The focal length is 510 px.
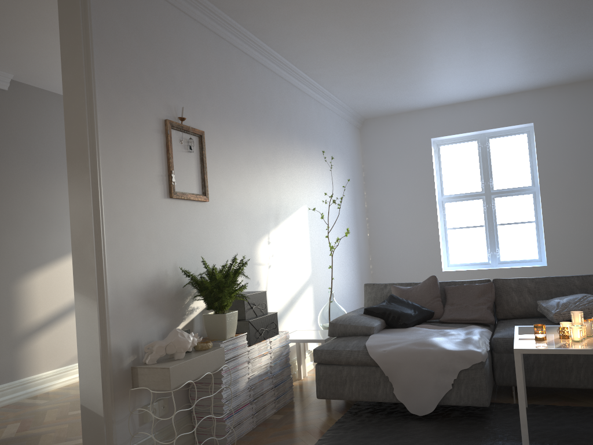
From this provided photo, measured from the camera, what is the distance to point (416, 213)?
21.9ft

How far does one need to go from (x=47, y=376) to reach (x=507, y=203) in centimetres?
549

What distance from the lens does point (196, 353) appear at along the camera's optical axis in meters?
2.72

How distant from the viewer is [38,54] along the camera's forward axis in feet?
13.3

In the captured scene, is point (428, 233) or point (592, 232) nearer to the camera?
point (592, 232)

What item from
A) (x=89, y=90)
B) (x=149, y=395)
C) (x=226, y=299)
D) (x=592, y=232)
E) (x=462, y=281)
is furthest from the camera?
(x=592, y=232)

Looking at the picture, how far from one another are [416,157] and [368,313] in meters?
3.32

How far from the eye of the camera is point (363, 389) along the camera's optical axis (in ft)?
10.7

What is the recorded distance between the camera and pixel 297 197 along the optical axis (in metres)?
4.81

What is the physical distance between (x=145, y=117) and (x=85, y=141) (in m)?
0.47

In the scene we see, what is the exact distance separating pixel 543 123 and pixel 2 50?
5618 mm

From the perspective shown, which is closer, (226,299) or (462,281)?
(226,299)

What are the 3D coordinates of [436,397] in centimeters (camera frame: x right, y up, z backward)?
(83, -100, -306)

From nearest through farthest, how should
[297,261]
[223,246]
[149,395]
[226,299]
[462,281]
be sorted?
[149,395] < [226,299] < [223,246] < [462,281] < [297,261]

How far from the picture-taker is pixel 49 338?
468cm

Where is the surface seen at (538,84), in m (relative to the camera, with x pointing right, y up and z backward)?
(2.79, 1.68, -5.91)

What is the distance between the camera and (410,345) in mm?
3206

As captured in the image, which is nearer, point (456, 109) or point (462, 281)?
point (462, 281)

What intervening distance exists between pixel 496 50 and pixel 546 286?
2.23 meters

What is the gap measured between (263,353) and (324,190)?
251cm

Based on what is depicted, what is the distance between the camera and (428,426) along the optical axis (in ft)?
9.80

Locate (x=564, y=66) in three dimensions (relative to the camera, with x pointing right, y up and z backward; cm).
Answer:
(278, 171, -533)

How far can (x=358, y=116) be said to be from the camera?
668 centimetres
